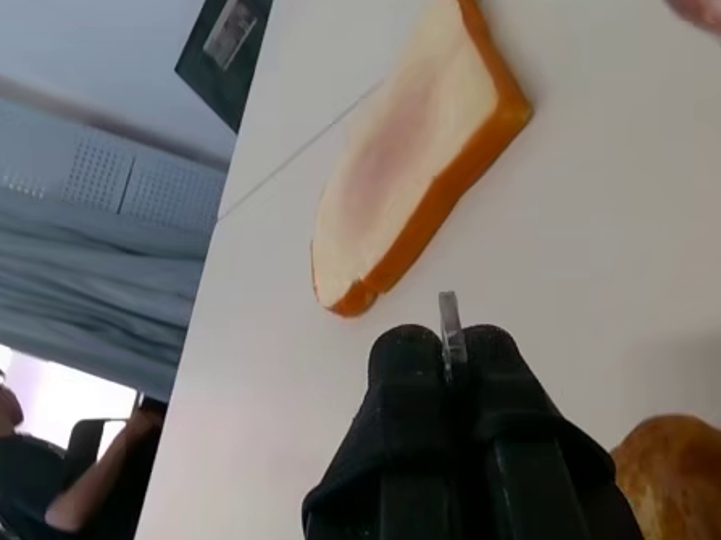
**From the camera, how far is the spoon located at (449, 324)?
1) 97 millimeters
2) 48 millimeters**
1)

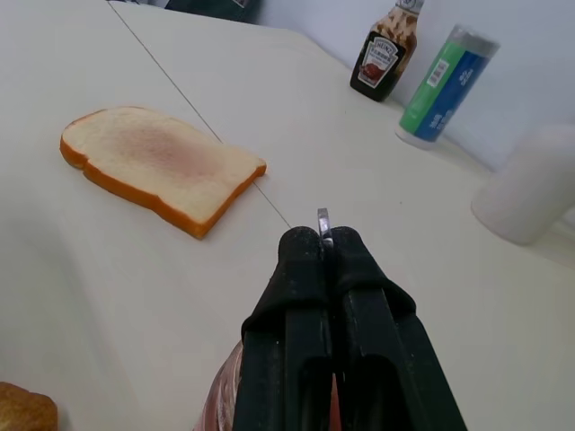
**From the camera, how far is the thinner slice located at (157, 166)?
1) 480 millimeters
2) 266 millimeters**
2)

